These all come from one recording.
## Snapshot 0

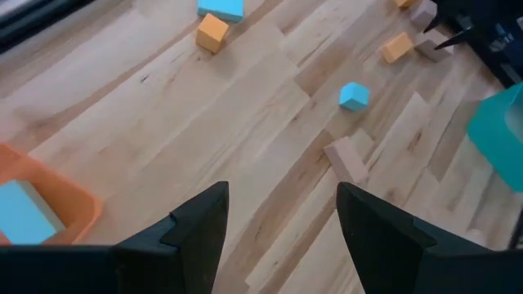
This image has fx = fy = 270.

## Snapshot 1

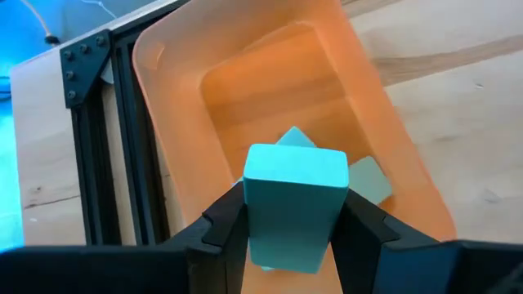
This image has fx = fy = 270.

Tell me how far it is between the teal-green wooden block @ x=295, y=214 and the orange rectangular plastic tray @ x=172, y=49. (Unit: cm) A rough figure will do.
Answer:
About 16 cm
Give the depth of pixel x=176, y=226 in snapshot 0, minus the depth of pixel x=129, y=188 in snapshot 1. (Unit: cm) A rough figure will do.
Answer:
-16 cm
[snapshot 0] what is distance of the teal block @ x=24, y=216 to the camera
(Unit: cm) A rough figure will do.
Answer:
About 23 cm
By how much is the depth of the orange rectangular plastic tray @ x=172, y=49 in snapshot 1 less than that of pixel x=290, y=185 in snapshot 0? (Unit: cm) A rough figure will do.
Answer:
17 cm
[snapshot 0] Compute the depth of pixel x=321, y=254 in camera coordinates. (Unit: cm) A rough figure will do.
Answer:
About 36 cm
